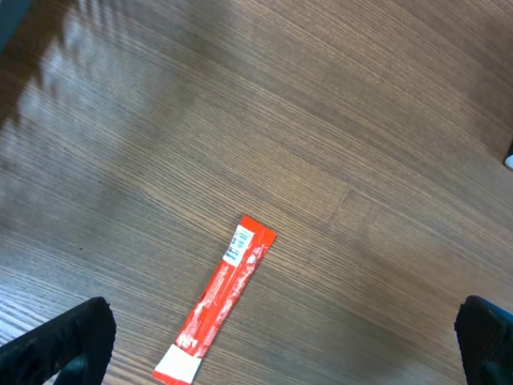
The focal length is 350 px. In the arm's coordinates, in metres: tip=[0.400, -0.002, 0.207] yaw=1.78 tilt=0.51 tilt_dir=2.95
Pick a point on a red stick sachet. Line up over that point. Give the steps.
Red stick sachet: pixel (254, 236)
Spot straight below the gripper: (233, 233)
Gap right in the picture ≈ 0.020 m
Gap up in the picture ≈ -0.002 m
Picture right, in the arm's axes = (cos(yaw), sin(yaw)) = (cos(1.78), sin(1.78)) = (-0.208, 0.978)
Picture up, in the arm's axes = (-sin(yaw), cos(yaw)) = (-0.978, -0.208)
Move = gap right × picture right + gap up × picture up = 0.020 × (-0.208, 0.978) + (-0.002) × (-0.978, -0.208) = (-0.002, 0.020) m
New position = tip + move = (0.400, -0.002) + (-0.002, 0.020) = (0.398, 0.018) m
Distance to move = √((-0.002)² + 0.020²) = 0.02010 m
Already lined up (within 0.02 m)? 0.02010 ≥ 0.02, so no
